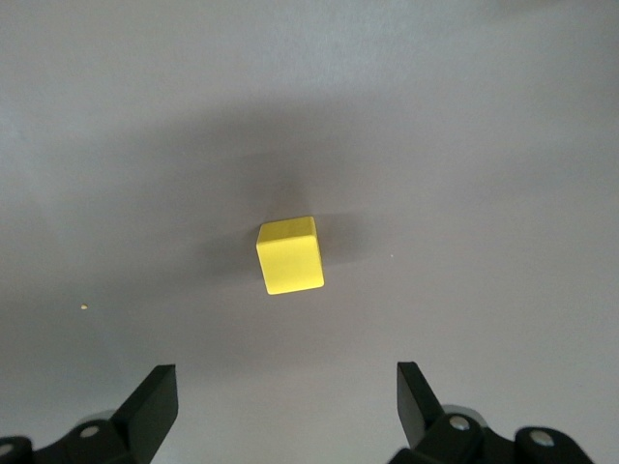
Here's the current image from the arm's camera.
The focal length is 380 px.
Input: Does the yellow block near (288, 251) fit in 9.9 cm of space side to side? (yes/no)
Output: Yes.
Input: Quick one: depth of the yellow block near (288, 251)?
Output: 31.1 cm.
